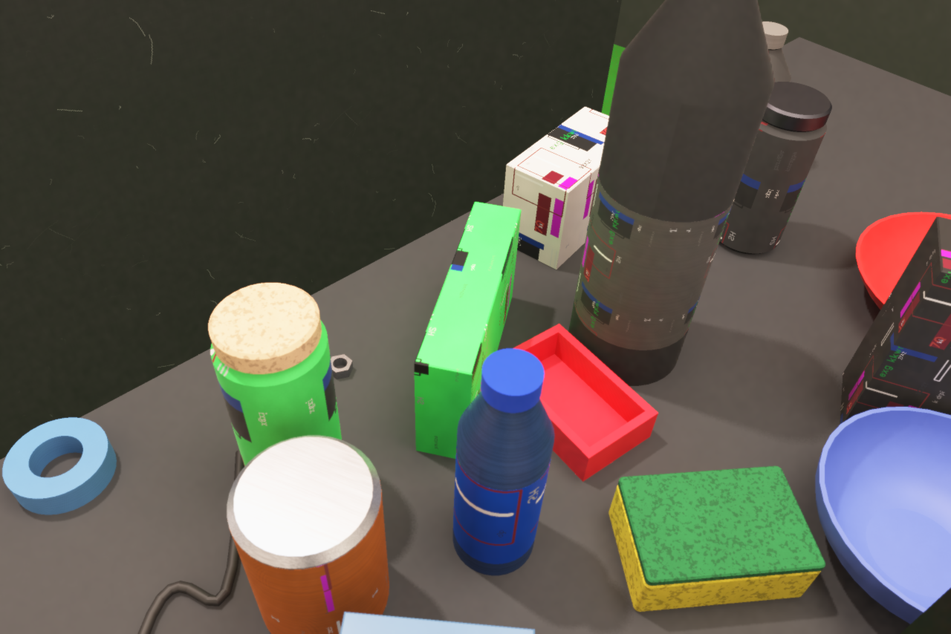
Planning a pinch grasp: is the bottle @ (501, 465) narrower than the 2 cm finger gap? No
Depth check: which is nearer the camera, the jar @ (273, 367) or the tray @ (587, 404)? Tell me briefly. The jar, by the look of it.
So how far away from us is the bottle @ (501, 465) in this picture? Answer in cm. Answer in a sentence. I'd estimate 37.2 cm.
